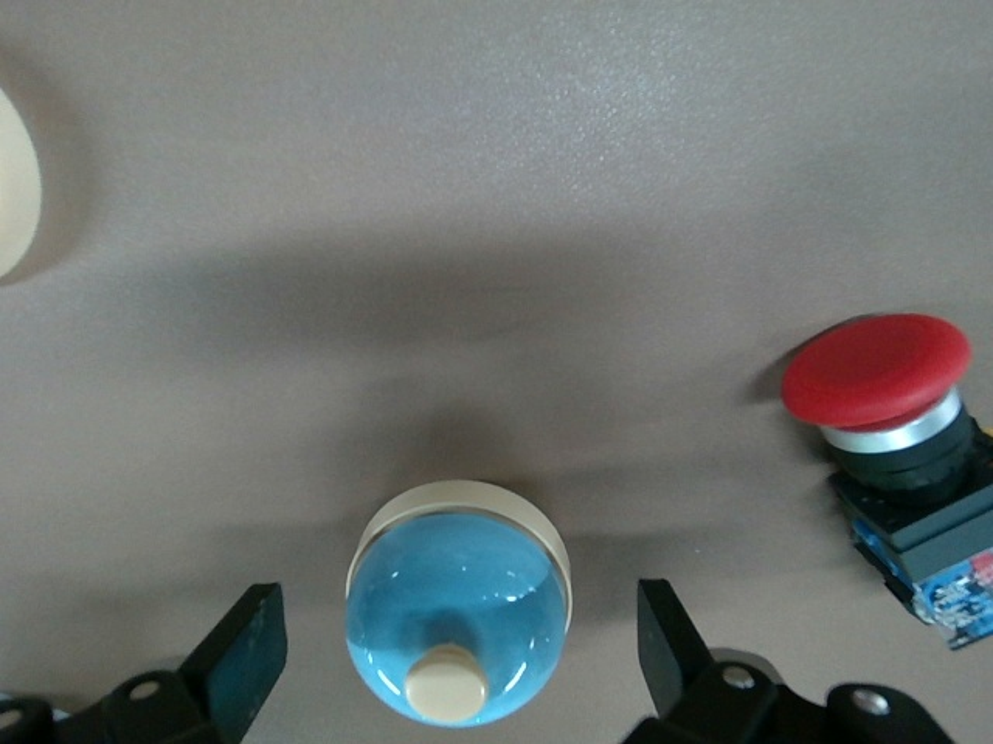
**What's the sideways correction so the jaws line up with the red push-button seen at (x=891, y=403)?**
9.3 centimetres to the right.

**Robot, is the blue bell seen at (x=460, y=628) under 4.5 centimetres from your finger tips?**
Yes.

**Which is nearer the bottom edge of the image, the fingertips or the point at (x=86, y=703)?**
The point at (x=86, y=703).

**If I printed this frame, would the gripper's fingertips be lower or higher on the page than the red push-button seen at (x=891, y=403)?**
Lower.

